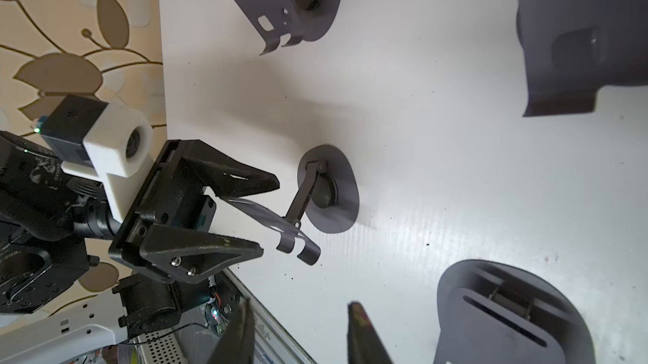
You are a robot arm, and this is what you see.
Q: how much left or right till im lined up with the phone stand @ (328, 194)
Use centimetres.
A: Best guess: 2.7 centimetres to the right.
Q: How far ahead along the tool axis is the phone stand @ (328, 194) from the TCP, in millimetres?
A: Around 171 millimetres to go.
